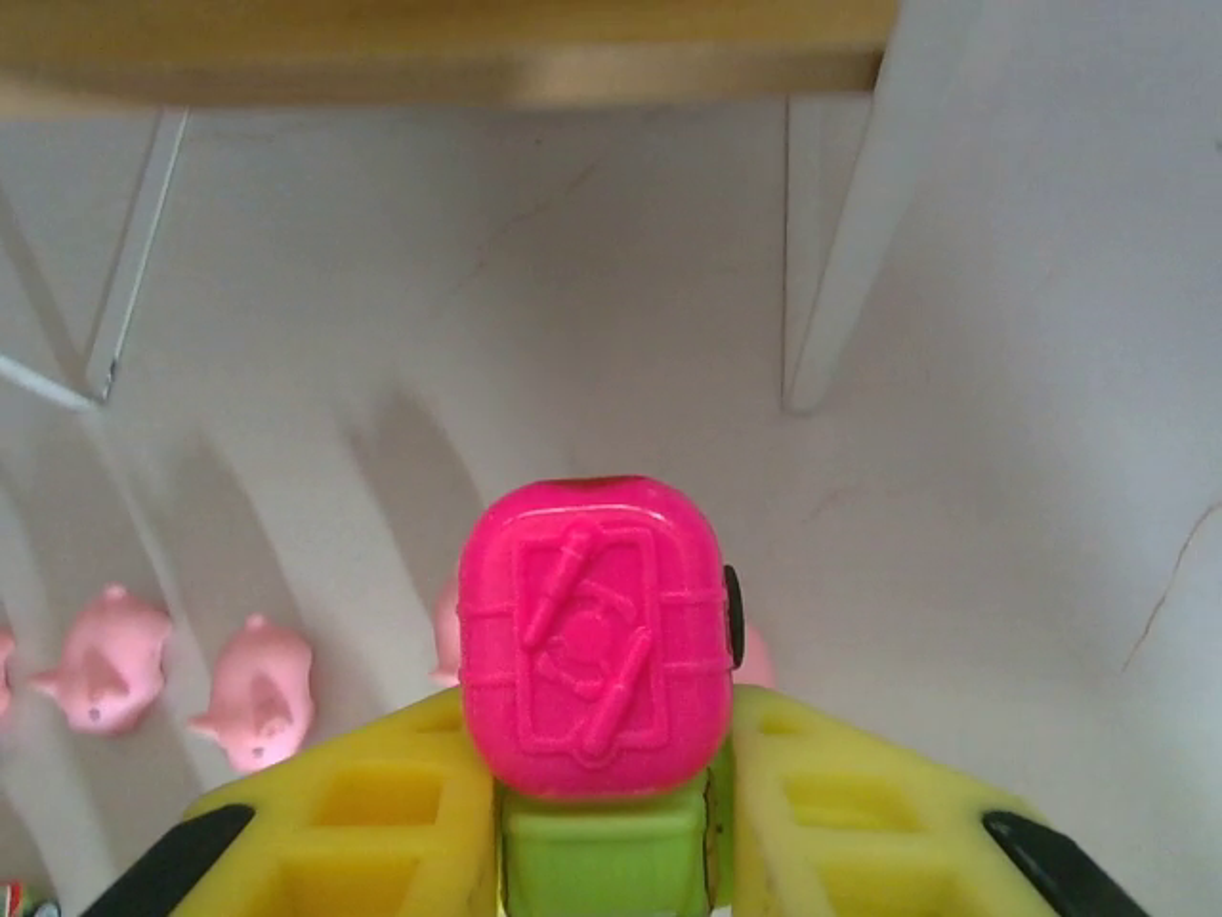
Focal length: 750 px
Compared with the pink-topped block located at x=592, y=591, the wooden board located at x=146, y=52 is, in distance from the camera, farther.
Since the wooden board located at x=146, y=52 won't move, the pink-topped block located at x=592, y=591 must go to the left in the image to meet it.
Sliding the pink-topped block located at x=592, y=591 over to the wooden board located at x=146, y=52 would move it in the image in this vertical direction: up.
